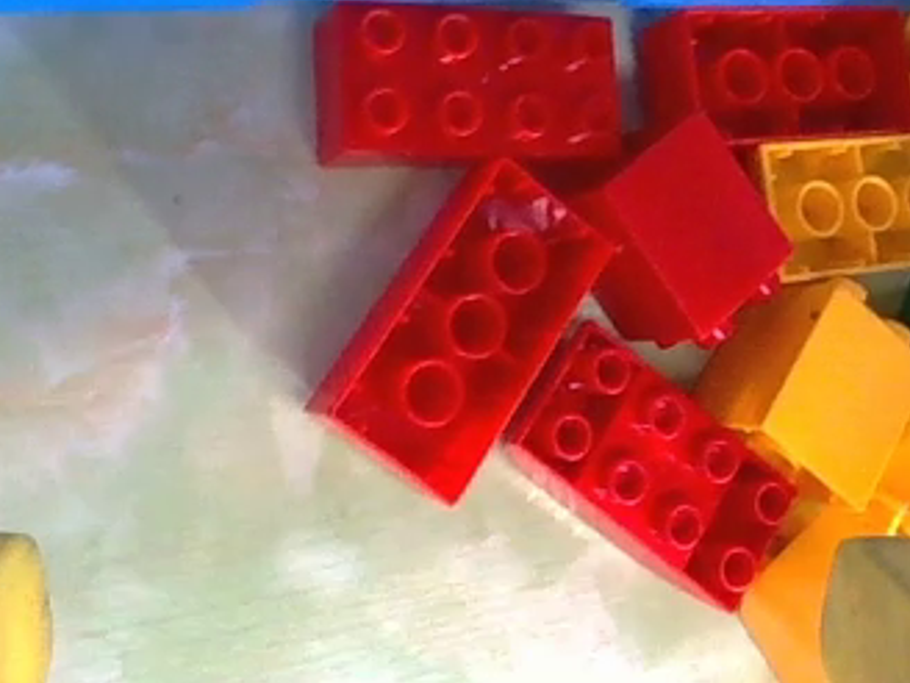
(1) gripper aperture needed for the red lego at [431, 378]?
Options: 3.4 centimeters | 1.7 centimeters
Solution: 3.4 centimeters
(2) Could you tell me how long the red lego at [431, 378] is in the real world?
Options: 6.3 centimeters | 3.8 centimeters
Solution: 6.3 centimeters
(3) Estimate how far from the lens the red lego at [431, 378] is.
Options: 10.4 centimeters | 44.6 centimeters | 92.2 centimeters | 21.6 centimeters
Solution: 21.6 centimeters
